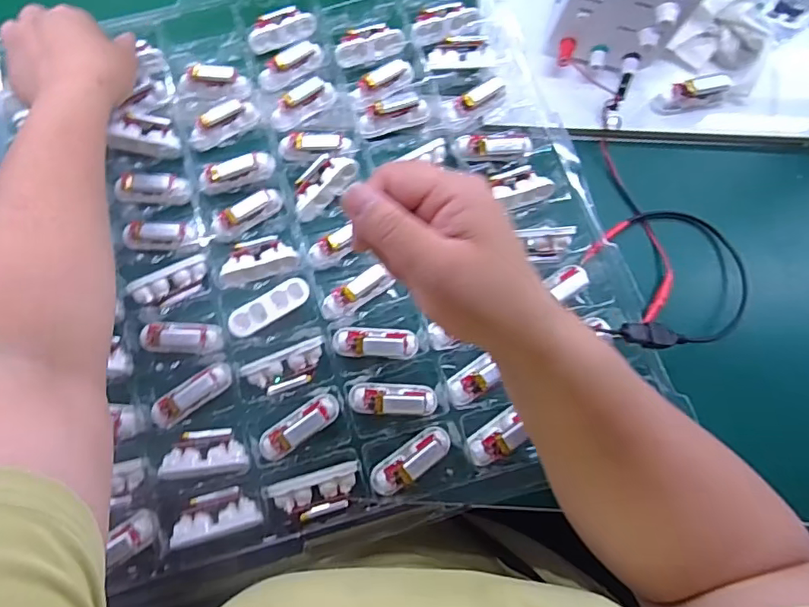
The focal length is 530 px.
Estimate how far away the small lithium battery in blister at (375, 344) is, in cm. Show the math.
Edges: (331, 341), (419, 346)
Physical span ≈ 6.5 cm
Span in the image = √((419 − 331)² + (346 − 341)²) = 88 px
Distance = focal length × physical span ÷ span in the image = 530 × 6.5 ÷ 88 = 39.1 cm
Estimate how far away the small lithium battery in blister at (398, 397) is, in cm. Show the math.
Edges: (347, 397), (438, 402)
Physical span ≈ 6.5 cm
Span in the image = √((438 − 347)² + (402 − 397)²) = 91 px
Distance = focal length × physical span ÷ span in the image = 530 × 6.5 ÷ 91 = 37.9 cm
